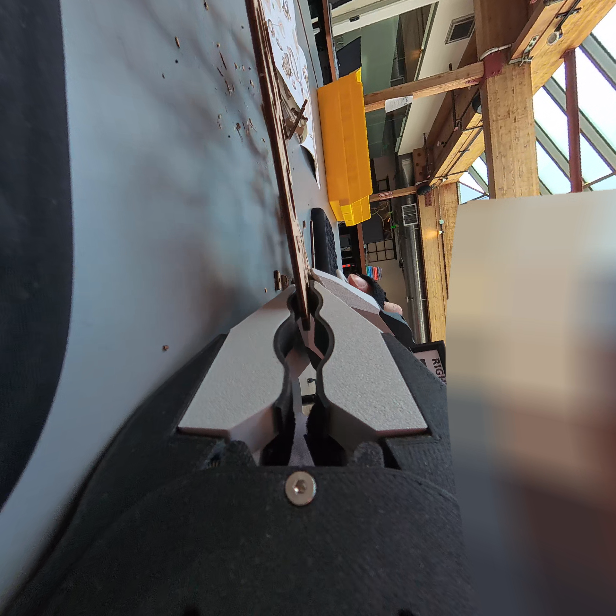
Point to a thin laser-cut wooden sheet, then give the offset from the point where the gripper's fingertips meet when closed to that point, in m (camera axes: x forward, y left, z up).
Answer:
(283, 166), offset (-0.049, 0.009, 0.042)

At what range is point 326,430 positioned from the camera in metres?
0.076

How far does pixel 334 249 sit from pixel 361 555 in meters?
0.423

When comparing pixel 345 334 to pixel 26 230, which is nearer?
pixel 26 230

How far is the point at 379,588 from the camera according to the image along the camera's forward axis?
0.039 m

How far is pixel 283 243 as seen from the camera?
22.6 cm

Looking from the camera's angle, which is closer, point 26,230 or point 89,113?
point 26,230

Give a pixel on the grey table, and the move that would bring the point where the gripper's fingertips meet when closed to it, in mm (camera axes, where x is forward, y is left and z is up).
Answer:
(150, 200), offset (-68, 51, 21)

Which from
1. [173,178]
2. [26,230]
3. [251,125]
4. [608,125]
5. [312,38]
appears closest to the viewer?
[26,230]

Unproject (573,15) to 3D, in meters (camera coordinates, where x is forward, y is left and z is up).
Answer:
(3.093, -3.177, 3.496)

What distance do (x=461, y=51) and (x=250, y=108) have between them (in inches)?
289.68

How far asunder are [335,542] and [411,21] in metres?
6.669

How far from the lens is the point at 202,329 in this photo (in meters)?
0.105

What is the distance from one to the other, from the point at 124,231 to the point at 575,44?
20.265 ft

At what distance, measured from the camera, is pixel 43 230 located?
40mm

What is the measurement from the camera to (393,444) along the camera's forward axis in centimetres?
6.1

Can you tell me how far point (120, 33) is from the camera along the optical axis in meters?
0.079

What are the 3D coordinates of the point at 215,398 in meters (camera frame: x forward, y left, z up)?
(0.072, 0.026, -0.025)

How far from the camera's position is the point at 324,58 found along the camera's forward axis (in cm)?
202.1
